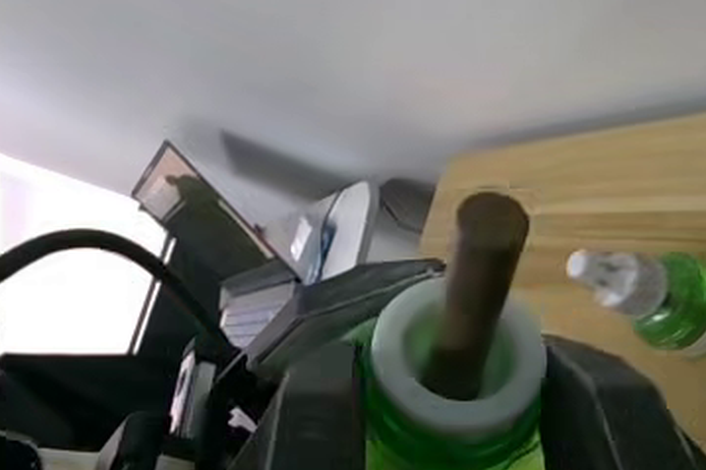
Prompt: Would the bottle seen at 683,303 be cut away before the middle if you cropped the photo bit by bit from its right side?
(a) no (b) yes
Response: b

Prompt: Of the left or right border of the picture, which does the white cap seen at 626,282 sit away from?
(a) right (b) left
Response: b

